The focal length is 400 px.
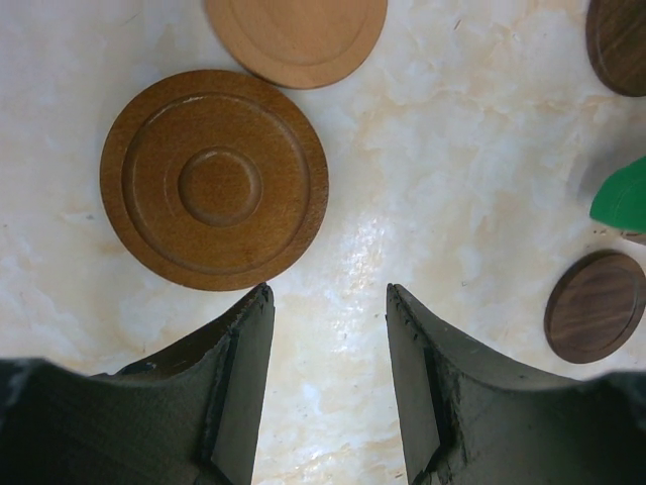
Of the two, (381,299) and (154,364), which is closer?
(154,364)

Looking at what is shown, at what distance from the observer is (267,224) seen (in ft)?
0.687

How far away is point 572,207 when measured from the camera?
26.7 centimetres

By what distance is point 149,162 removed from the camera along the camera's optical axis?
0.613 feet

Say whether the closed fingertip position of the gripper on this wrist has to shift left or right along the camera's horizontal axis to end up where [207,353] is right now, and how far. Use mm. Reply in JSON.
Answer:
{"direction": "left", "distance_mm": 27}

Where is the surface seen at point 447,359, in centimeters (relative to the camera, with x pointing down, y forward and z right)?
(2.4, 8.0, 2.4)

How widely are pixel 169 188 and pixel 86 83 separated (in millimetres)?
59

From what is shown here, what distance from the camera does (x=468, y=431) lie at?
0.208ft

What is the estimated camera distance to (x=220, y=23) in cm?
18.3

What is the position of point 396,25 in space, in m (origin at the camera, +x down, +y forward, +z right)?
(-0.115, 0.207, 0.036)

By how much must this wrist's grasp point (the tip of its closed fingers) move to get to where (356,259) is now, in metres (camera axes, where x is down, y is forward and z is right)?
(-0.010, 0.088, 0.016)

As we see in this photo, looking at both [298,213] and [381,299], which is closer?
[298,213]

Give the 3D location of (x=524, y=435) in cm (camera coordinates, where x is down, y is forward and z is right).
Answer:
(2.5, 5.1, 2.6)

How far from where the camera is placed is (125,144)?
180 mm

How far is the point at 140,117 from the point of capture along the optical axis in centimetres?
17.9

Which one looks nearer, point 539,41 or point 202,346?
point 202,346

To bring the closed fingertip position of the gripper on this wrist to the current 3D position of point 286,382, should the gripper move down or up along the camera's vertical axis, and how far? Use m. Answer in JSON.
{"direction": "down", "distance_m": 0.068}

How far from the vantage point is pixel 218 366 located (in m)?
0.079

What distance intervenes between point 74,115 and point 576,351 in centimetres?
35.8

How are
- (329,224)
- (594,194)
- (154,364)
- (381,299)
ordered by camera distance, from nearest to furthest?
(154,364)
(329,224)
(381,299)
(594,194)

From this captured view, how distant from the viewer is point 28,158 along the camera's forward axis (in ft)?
0.594

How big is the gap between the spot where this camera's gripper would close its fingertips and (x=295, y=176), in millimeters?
80

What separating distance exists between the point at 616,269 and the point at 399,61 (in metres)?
0.221

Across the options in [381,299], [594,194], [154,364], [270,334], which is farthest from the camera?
[594,194]

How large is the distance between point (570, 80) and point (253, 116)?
197 millimetres

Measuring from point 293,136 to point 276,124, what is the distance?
1.0 centimetres

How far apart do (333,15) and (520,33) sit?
114mm
